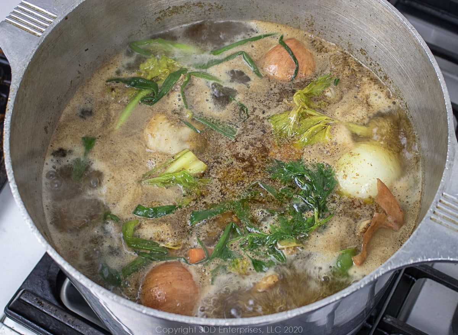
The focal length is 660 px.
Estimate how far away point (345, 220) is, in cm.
64.5
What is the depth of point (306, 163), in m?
0.677
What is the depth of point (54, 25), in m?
0.630
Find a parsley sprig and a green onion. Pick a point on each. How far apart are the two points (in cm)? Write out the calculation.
Parsley sprig: at (285, 215), depth ≈ 64.3 cm
Green onion: at (230, 57), depth ≈ 75.7 cm
Gap across the image ≈ 18.0 cm
Depth gap = 75.7 − 64.3 = 11.4 cm
Total distance = √(gap across the image² + depth gap²) = √(18.0² + 11.4²) = 21.3 cm
